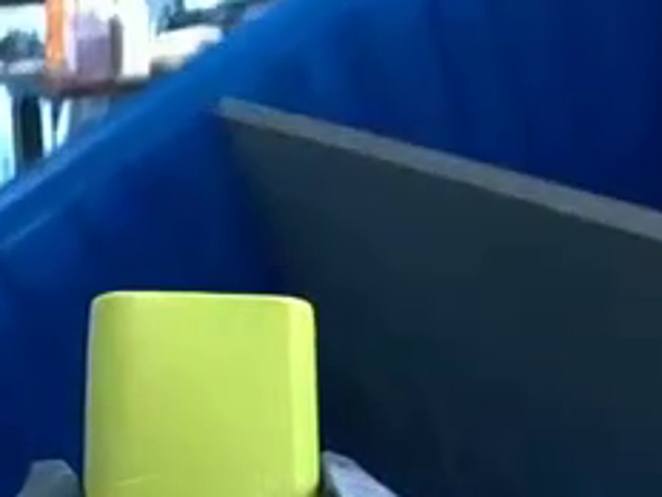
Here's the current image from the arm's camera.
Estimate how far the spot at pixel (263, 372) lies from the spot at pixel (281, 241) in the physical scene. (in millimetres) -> Approx. 238mm.
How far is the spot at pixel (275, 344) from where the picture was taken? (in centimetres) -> Approx. 9.8cm.
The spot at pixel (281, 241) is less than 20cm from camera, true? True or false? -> False.
